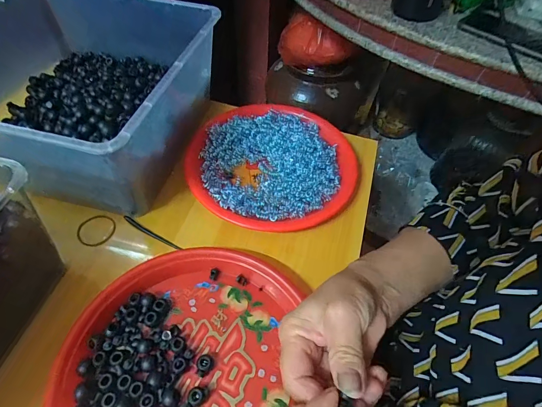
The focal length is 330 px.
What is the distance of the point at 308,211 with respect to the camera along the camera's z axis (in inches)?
16.31

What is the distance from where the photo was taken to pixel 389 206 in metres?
0.988

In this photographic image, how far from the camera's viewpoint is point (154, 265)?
13.77 inches

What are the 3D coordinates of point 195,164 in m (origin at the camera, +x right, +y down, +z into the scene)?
(-0.103, -0.053, 0.450)

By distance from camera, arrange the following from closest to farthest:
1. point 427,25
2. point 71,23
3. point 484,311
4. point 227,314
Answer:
point 484,311, point 227,314, point 71,23, point 427,25

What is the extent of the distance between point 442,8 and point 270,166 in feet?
1.545

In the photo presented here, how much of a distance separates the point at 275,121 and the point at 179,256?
0.250 meters

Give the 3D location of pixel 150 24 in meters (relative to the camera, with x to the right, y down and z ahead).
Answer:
(-0.180, -0.268, 0.493)

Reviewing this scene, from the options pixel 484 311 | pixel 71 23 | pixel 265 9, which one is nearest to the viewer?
pixel 484 311

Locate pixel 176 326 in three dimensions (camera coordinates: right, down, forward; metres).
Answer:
(-0.095, 0.124, 0.331)

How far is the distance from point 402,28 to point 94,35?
0.525m

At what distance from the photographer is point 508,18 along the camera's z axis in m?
0.622

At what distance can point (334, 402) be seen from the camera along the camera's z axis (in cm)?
20.2

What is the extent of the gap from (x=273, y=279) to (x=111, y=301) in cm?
16.5

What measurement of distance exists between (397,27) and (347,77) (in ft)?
1.232

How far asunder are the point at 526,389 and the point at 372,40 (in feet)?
1.950

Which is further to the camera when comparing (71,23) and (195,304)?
(71,23)

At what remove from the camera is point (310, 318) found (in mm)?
245

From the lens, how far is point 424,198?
98.9 cm

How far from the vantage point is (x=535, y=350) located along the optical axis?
0.195 m

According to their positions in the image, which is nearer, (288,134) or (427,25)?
(288,134)

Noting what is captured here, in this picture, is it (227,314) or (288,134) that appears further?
(288,134)

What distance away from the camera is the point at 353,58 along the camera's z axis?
35.81 inches
